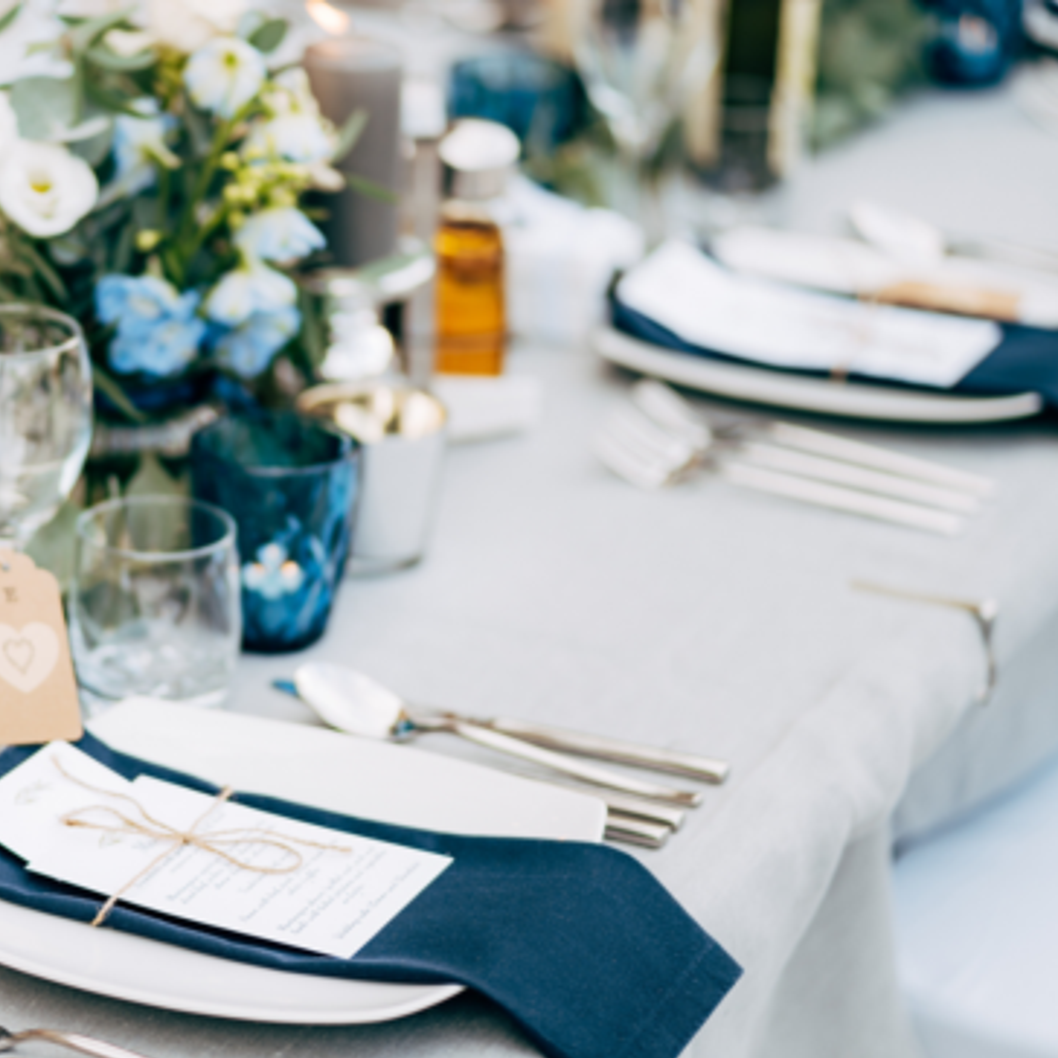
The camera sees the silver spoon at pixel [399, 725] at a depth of 112.4 cm.
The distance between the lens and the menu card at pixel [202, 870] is 99.3 cm.
